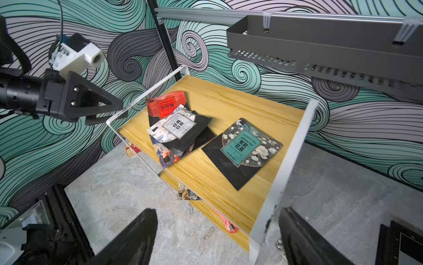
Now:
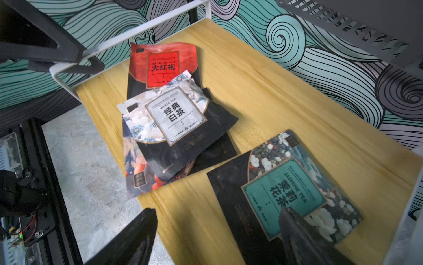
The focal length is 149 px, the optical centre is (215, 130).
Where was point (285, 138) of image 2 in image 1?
[239, 122]
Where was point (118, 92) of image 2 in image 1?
[143, 125]
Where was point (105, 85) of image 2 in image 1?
[135, 124]
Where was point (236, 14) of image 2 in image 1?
[208, 66]
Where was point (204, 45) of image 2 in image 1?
[188, 89]
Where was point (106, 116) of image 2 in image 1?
[140, 138]
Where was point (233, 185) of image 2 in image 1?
[216, 149]
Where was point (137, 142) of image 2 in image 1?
[162, 143]
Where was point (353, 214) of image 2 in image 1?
[276, 144]
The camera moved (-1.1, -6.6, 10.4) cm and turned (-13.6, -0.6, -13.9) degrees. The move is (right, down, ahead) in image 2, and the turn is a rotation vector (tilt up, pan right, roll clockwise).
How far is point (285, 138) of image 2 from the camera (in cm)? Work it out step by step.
In image 1: (239, 122)
Lens distortion: small
Corrected for the turn = (239, 122) rotated by (13.6, 0.6, 13.9) degrees = (247, 92)
Parallax in y = 92 − 138 = -46 px
Pixels from centre = 92 − 130 = -38 px
Depth = (focal length × move down − pixels from centre × move ahead) ÷ parallax = (149 × (-6.6) − (-38) × 10.4) ÷ (-46) = (-983.4 − (-395.2)) ÷ (-46) = -588.2 ÷ (-46) = 12.8 cm
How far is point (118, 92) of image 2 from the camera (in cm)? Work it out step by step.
In image 1: (143, 125)
Lens distortion: small
Corrected for the turn = (143, 125) rotated by (13.6, 0.6, 13.9) degrees = (149, 71)
Parallax in x = 149 − 118 = 31 px
Pixels from centre = 149 − 215 = -66 px
Depth = (focal length × move right − pixels from centre × move ahead) ÷ parallax = (149 × (-1.1) − (-66) × 10.4) ÷ 31 = (-163.9 − (-686.4)) ÷ 31 = 522.5 ÷ 31 = 16.9 cm
